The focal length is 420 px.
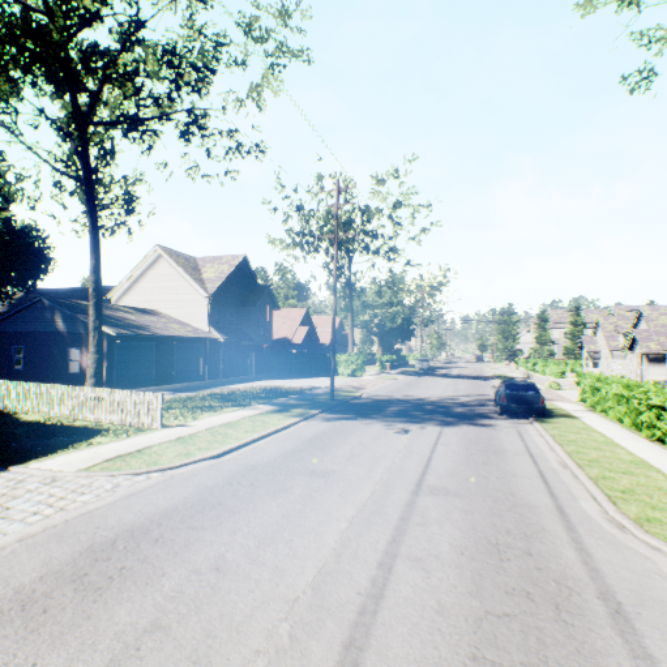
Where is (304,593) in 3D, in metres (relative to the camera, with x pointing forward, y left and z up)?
(5.18, 0.38, -3.21)

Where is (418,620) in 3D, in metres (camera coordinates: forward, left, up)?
(4.79, -0.93, -3.22)

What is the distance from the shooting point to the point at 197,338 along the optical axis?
32012 millimetres

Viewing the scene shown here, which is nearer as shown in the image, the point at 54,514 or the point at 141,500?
the point at 54,514

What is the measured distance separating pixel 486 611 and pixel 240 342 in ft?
115

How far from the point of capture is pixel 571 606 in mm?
5271

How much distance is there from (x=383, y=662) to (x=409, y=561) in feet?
6.72

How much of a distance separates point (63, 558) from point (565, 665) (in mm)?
6155

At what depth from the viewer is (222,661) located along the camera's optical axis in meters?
3.98

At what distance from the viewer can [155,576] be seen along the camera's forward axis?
530 cm

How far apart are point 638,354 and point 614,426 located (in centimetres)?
2982

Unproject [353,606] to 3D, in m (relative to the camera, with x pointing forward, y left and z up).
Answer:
(4.98, -0.21, -3.21)

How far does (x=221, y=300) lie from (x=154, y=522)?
97.2 feet

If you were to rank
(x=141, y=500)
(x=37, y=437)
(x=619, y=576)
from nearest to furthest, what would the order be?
1. (x=619, y=576)
2. (x=141, y=500)
3. (x=37, y=437)

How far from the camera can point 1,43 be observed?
572 inches

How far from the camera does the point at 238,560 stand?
5.83m

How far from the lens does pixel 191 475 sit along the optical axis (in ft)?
30.7

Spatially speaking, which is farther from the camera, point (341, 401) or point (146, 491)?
point (341, 401)

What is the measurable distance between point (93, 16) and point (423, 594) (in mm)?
18464

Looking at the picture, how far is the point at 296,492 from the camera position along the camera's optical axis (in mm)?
8640

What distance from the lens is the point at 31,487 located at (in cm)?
802

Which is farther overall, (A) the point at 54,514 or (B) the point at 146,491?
(B) the point at 146,491

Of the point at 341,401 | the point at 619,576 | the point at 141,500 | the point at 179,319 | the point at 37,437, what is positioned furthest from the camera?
the point at 179,319
